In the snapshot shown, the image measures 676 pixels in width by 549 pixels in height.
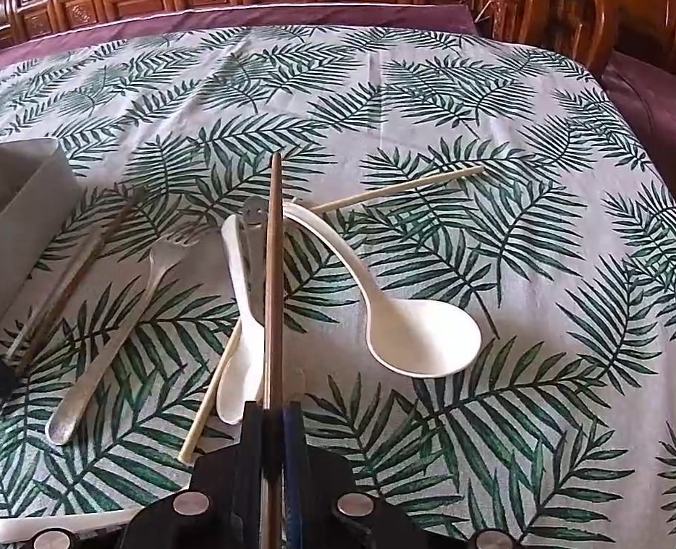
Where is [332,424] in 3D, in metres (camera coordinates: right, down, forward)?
(-0.001, 0.072, 0.207)

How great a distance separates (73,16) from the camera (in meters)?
1.166

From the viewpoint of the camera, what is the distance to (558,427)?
0.665 feet

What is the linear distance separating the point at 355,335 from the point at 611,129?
1.326 ft

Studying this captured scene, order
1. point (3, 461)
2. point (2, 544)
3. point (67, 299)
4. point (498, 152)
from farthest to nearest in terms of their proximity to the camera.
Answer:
point (498, 152) > point (67, 299) > point (3, 461) > point (2, 544)

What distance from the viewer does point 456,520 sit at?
175mm

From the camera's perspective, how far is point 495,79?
472 mm

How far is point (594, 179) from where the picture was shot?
1.141 feet

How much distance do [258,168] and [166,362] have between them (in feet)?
0.585

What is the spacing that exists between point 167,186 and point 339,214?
0.140 metres

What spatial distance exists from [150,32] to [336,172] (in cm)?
97.9

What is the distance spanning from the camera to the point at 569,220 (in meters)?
0.309

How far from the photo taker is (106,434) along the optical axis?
19.6cm

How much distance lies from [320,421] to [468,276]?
0.425 feet

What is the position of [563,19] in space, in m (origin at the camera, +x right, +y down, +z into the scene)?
(0.455, -0.495, 0.684)

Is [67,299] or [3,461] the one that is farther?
[67,299]

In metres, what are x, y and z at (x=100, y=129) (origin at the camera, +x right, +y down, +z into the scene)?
(-0.244, -0.160, 0.406)

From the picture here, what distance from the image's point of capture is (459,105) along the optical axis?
1.375 feet

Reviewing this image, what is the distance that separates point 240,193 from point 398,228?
0.388 feet

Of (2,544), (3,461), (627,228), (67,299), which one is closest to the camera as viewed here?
(2,544)

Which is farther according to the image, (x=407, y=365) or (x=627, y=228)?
(x=627, y=228)

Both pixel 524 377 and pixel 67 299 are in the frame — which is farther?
pixel 67 299

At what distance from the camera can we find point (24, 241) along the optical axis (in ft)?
0.854
